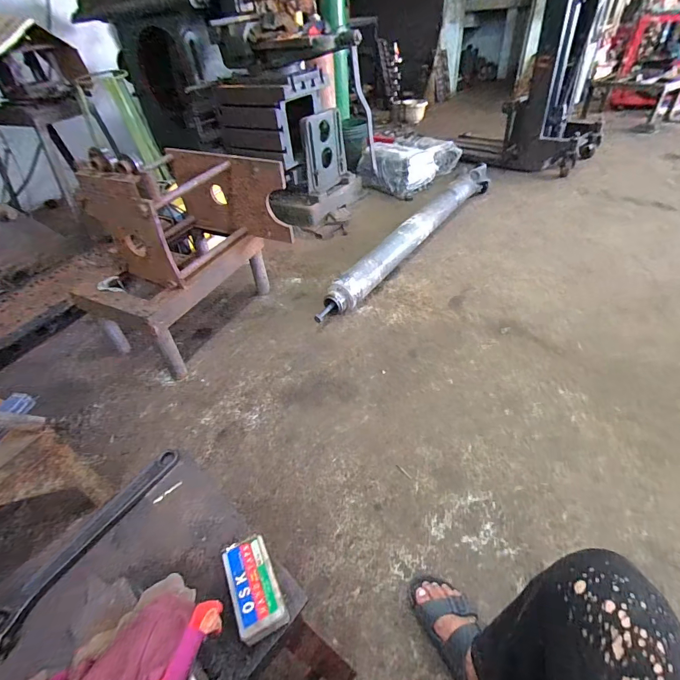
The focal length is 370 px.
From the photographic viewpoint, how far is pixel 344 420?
44.63 inches

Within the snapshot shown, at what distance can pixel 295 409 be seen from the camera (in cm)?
117.7

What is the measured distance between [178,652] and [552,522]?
2.874ft

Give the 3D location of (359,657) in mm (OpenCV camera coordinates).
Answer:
(37, 611, 714)

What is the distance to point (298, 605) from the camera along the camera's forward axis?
1.611 ft

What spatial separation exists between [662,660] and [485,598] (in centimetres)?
51.4

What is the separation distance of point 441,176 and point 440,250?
2.714 ft

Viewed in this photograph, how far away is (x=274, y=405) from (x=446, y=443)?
540 mm

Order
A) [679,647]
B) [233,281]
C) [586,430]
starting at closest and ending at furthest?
[679,647] < [586,430] < [233,281]

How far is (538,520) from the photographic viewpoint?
0.889 meters

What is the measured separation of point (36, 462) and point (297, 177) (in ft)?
5.588

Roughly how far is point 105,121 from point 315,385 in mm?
1893

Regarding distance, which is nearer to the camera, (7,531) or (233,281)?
(7,531)

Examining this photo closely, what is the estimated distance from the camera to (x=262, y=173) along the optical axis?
129.3 cm

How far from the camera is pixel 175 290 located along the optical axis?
123.0 cm

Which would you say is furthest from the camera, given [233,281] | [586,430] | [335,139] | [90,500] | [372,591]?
[335,139]

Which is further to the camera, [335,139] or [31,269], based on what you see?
[335,139]

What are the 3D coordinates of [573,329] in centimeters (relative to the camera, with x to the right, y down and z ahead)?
(84.0, -4.0, 133.6)

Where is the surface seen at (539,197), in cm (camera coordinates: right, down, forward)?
(113.2, -81.1, 210.8)

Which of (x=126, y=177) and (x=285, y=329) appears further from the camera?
(x=285, y=329)

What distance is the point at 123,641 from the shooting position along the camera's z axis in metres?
0.331

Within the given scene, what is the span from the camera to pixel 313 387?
1.244m

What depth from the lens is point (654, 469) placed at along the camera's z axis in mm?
959
